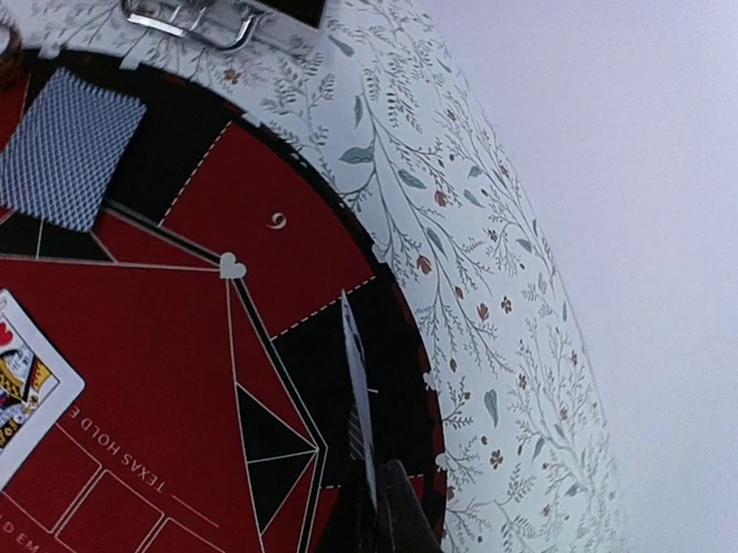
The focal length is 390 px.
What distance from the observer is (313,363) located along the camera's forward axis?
8.58 inches

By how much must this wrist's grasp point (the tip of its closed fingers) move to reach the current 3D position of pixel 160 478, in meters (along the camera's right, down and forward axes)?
(-0.100, 0.044, 0.055)

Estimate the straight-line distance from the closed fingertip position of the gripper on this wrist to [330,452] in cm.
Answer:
12.5

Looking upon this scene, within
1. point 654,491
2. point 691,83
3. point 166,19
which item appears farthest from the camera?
point 654,491

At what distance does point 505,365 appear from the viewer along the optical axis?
32.9cm

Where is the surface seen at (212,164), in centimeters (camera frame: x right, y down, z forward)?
(-9.5, -6.5, 21.5)

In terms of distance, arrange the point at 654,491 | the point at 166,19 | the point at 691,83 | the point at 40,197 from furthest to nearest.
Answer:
the point at 654,491
the point at 691,83
the point at 166,19
the point at 40,197

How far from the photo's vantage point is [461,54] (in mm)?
460

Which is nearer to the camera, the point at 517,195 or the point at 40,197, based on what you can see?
the point at 40,197

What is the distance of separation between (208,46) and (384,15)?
25.6cm

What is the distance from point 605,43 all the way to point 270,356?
450mm

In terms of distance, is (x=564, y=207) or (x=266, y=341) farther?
(x=564, y=207)

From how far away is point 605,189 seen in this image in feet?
1.248

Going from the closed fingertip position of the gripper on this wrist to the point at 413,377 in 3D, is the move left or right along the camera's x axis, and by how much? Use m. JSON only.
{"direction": "right", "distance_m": 0.027}

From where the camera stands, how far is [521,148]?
44.2 centimetres

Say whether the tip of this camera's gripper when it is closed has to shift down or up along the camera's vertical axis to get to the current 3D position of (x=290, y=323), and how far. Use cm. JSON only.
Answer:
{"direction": "up", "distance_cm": 2.4}

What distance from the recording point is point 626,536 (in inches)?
16.44

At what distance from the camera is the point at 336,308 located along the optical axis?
0.239 metres

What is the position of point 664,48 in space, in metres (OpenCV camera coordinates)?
(0.307, -0.235, 0.283)

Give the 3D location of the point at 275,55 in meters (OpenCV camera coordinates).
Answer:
(-0.077, -0.174, 0.275)

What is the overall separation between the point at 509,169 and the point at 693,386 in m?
0.351

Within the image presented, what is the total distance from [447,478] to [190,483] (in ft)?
0.584

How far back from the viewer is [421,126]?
361 mm

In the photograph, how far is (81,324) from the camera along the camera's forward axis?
0.148 m

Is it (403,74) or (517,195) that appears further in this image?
(517,195)

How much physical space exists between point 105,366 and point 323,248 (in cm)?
14.7

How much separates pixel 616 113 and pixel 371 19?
0.956 ft
